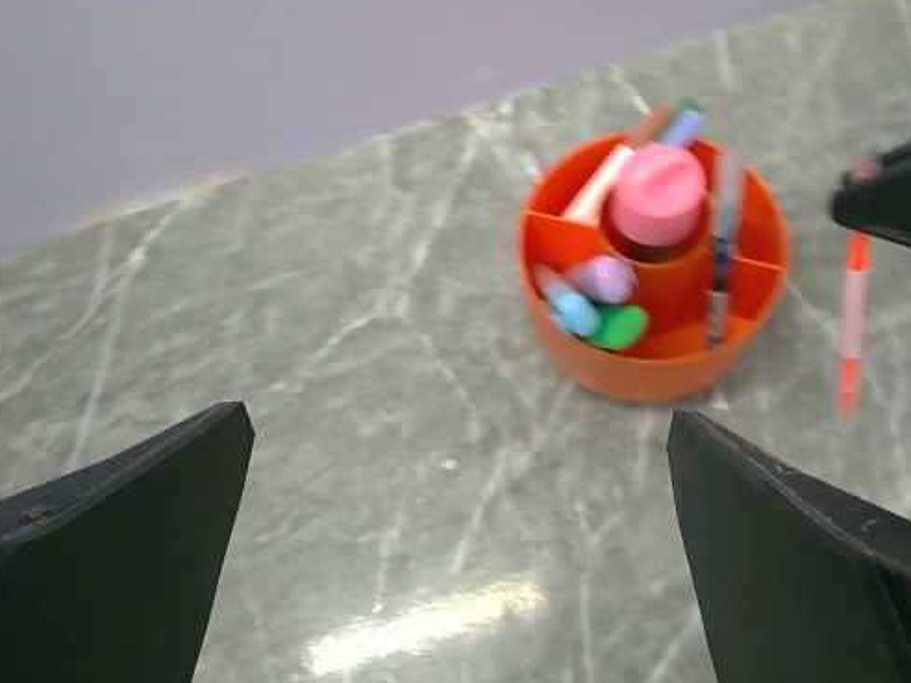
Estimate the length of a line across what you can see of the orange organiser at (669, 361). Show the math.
Real size ≈ 14.5 cm
Opposite edges: (519, 237), (772, 309)
Apparent size = √((772 − 519)² + (309 − 237)²) = 263 px
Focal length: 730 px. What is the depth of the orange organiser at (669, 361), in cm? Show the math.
Distance from the camera = focal length × real size ÷ apparent size = 730 × 14.5 ÷ 263 = 40.2 cm
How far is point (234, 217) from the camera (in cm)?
55.8
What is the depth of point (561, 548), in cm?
43.6
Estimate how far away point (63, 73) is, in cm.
46.4
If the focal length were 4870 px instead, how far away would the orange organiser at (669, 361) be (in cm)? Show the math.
Distance from the camera = focal length × real size ÷ apparent size = 4870 × 14.5 ÷ 263 = 268.5 cm
